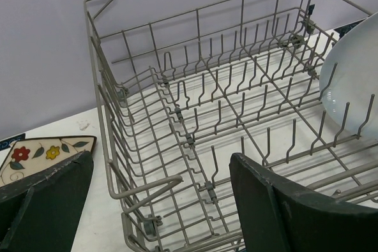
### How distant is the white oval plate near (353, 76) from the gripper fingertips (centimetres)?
About 44.8 centimeters

